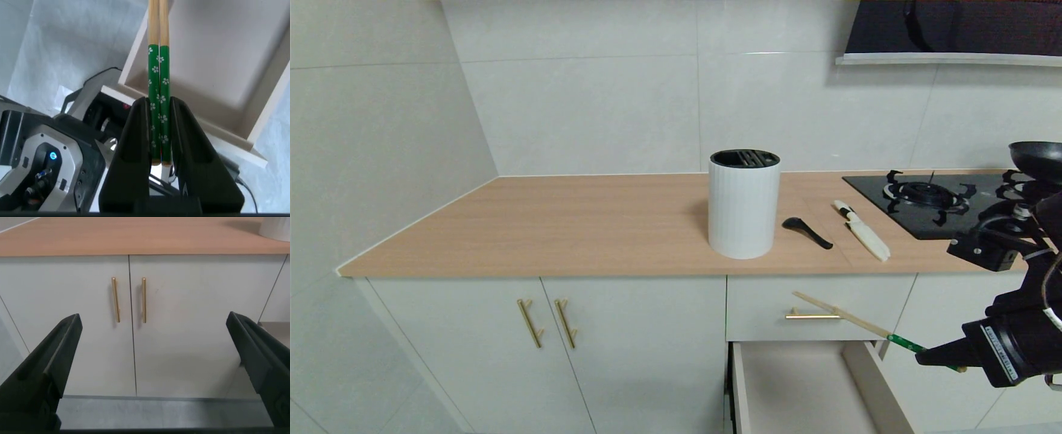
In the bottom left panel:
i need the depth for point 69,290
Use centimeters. From the viewpoint of this photo, point 69,290 is 50.7 cm away.
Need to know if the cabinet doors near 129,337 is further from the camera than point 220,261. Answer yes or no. yes
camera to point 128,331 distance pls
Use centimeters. Along the camera's viewing axis, point 128,331 is 60.0 cm out.
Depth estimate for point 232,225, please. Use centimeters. The z-distance from the camera to point 232,225 is 61.0 cm.
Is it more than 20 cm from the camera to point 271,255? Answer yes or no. yes
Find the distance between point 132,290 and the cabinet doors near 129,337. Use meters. The direct distance between point 132,290 and the cabinet doors near 129,337 works out to 0.168 m.
